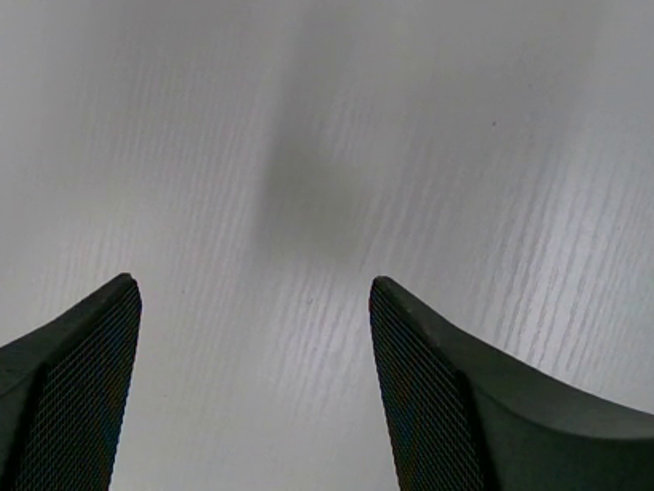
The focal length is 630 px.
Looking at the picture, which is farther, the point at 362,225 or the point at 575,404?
the point at 362,225

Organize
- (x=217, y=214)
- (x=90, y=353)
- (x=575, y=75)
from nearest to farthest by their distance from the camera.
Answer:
(x=90, y=353) → (x=575, y=75) → (x=217, y=214)

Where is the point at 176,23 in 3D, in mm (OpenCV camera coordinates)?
(-63, -93, 250)

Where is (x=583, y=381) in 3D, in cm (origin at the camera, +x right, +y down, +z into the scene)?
(10.0, 5.3, 25.9)

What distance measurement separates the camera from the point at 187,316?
0.897 feet

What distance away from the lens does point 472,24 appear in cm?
23.9

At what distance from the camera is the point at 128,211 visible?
0.268m

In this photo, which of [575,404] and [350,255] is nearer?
[575,404]

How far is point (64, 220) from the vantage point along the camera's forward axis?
27.2 cm

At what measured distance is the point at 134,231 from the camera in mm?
269

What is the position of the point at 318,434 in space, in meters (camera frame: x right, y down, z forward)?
(-0.004, 0.082, 0.277)

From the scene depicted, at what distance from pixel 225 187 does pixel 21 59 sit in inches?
4.29

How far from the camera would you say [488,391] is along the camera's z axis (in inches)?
3.30

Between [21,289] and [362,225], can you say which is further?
[21,289]

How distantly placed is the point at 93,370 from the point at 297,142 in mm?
164

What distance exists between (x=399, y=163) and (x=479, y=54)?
5.1 centimetres

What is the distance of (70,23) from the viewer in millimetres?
255

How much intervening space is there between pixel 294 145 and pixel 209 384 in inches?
4.44

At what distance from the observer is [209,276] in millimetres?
269

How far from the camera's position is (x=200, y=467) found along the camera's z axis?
0.286 metres

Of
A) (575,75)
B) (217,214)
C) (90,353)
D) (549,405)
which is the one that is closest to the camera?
(549,405)

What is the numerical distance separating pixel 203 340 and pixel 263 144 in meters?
0.090

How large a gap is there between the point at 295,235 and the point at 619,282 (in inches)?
4.96
